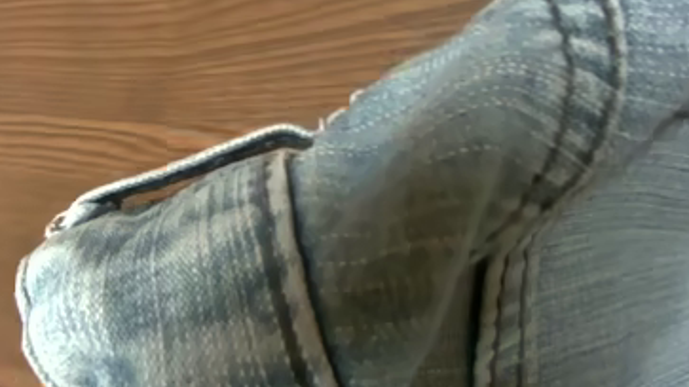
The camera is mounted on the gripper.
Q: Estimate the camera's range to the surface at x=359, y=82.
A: The surface at x=359, y=82 sits about 12.2 in away.
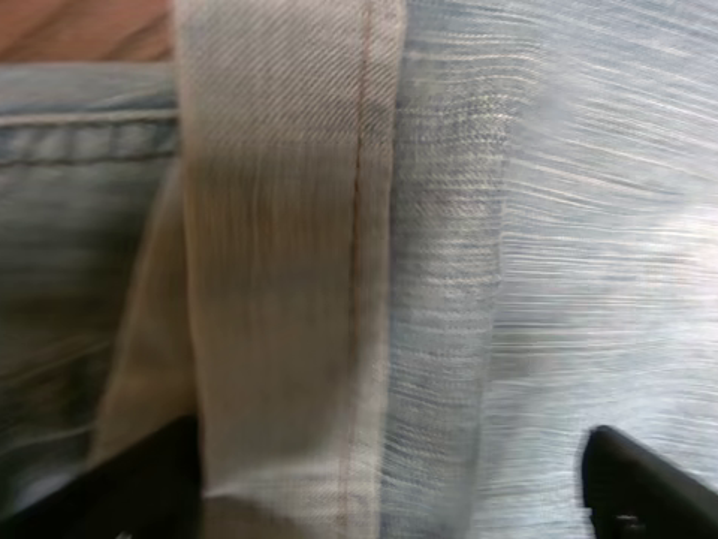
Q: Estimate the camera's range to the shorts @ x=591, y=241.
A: The shorts @ x=591, y=241 sits about 4.3 in away.
